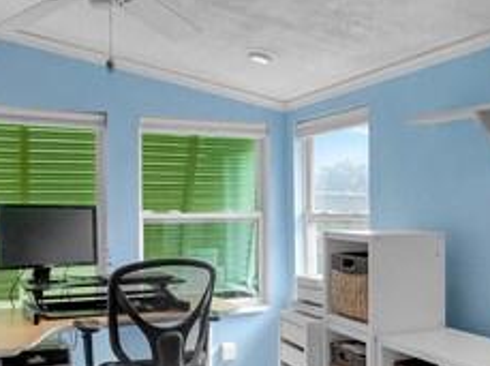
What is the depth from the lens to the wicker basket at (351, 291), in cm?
301.0
